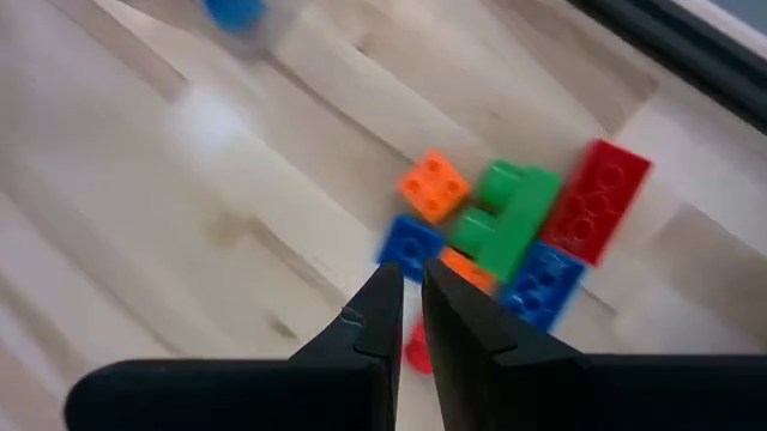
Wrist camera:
Using depth, how far is the blue block at pixel x=536, y=293 from the orange brick at pixel x=433, y=186? Roughly is fine.
The orange brick at pixel x=433, y=186 lies at a distance from the blue block at pixel x=536, y=293 of about 3 in.

Estimate the distance from the camera to the orange brick at pixel x=433, y=186. Roughly is fine.
The orange brick at pixel x=433, y=186 lies at roughly 9 in from the camera.

